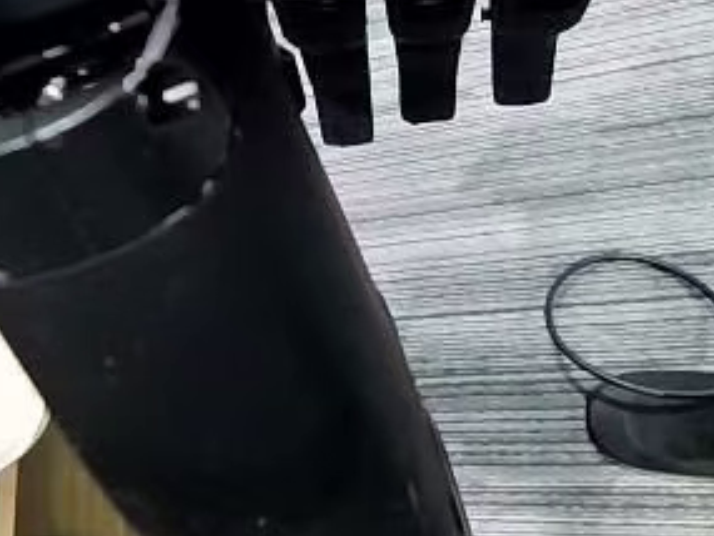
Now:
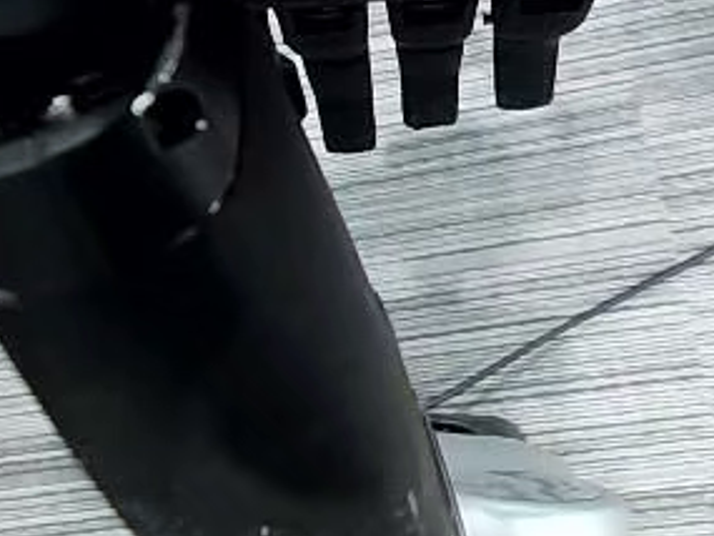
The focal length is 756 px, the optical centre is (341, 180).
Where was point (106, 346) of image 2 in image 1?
on the gripper
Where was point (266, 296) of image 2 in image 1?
on the gripper
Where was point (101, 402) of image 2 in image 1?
on the gripper
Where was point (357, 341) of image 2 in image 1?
on the gripper
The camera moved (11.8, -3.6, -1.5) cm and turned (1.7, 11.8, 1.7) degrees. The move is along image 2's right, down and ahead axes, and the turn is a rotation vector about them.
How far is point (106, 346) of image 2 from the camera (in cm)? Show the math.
Same point in image 1: it moves with the camera, so can't triangulate
Depth by eye ~ 7.8 cm
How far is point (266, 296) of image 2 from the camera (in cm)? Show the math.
Same point in image 1: it moves with the camera, so can't triangulate
Depth by eye ~ 8.3 cm
